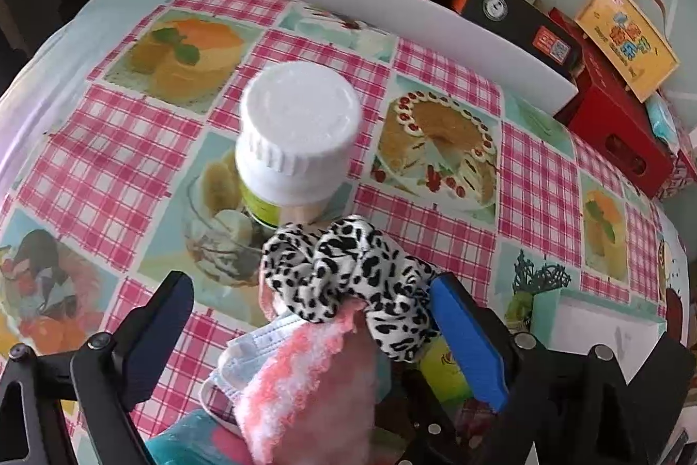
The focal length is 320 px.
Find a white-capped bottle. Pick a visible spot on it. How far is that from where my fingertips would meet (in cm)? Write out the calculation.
Where the fingertips would meet: pixel (308, 271), depth ≈ 13.1 cm
White-capped bottle: pixel (294, 138), depth ≈ 11.8 cm
Forward = object depth − fingertip depth = 11.8 − 13.1 = -1.3 cm
Right of the fingertips ≈ -0.5 cm
Down from the fingertips ≈ -5.3 cm
Distance = √(forward² + right² + down²) = √((-1.3)² + (-0.5)² + (-5.3)²) = 5.5 cm
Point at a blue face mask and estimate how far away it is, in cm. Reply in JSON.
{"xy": [253, 345], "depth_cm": 14.8}
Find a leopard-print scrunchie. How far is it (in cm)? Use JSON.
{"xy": [352, 273], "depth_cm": 11.7}
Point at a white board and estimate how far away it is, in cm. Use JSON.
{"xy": [424, 25], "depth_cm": 31.6}
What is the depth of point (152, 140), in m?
0.215
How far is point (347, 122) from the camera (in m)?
0.123
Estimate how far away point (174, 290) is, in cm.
9.3
